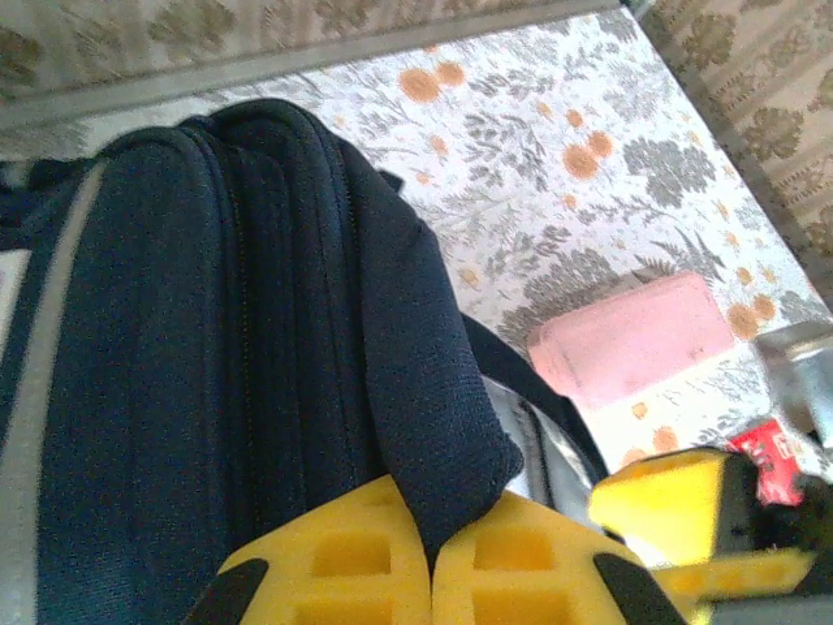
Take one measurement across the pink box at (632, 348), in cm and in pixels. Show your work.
True size ≈ 8.1 cm
Endpoints: (613, 297), (646, 386)
Apparent size = √((646 - 613)² + (386 - 297)²) = 95 px
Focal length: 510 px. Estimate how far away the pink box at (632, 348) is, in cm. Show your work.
Depth = focal length × true size / apparent size = 510 × 8.1 / 95 = 43.5 cm
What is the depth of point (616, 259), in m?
0.50
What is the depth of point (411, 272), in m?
0.09
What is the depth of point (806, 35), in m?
0.55
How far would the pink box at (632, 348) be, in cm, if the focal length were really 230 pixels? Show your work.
Depth = focal length × true size / apparent size = 230 × 8.1 / 95 = 19.6 cm
